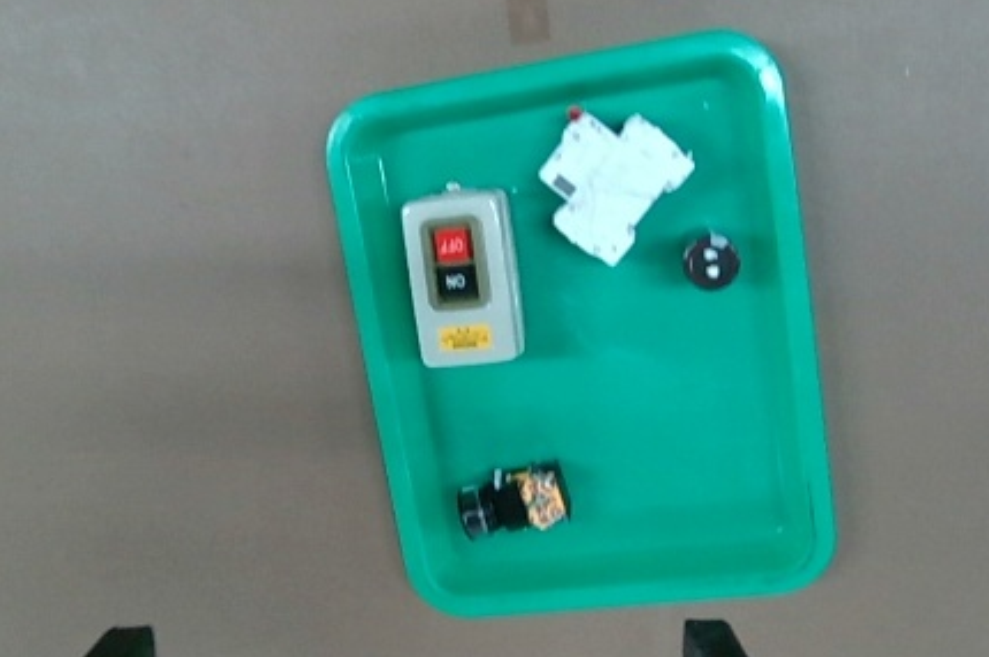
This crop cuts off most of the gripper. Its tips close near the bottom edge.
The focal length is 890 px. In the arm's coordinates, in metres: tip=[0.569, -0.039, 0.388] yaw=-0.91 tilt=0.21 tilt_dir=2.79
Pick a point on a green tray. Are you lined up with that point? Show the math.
Green tray: at (670, 391)
Where the gripper would land: (579, 278)
Offset right in the picture ~ 0.055 m
Offset up in the picture ~ -0.068 m
Picture right, in the arm's axes = (cos(yaw), sin(yaw)) = (cos(-0.91), sin(-0.91)) = (0.614, -0.790)
Picture up, in the arm's axes = (-sin(yaw), cos(yaw)) = (0.790, 0.614)
Move = offset right * picture right + offset up * picture up = 0.055 * (0.614, -0.790) + (-0.068) * (0.790, 0.614) = (-0.020, -0.085) m
Target = tip + move = (0.569, -0.039) + (-0.020, -0.085) = (0.549, -0.124) m
Distance to move = sqrt((-0.020)**2 + (-0.085)**2) = 0.087 m
Lined up (within 0.02 m)? 0.087 >= 0.02, so no
